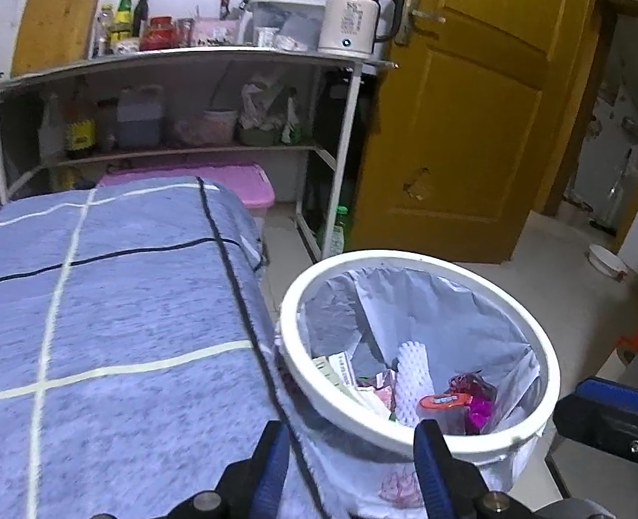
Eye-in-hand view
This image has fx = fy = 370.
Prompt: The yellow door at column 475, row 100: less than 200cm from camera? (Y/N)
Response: Y.

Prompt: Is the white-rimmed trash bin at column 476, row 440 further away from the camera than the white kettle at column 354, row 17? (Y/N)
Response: N.

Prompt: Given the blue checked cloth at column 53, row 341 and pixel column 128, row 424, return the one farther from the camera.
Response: It would be the blue checked cloth at column 53, row 341.

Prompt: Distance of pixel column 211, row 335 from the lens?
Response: It's 24.8cm away.

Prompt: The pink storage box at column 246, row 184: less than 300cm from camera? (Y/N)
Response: Y.

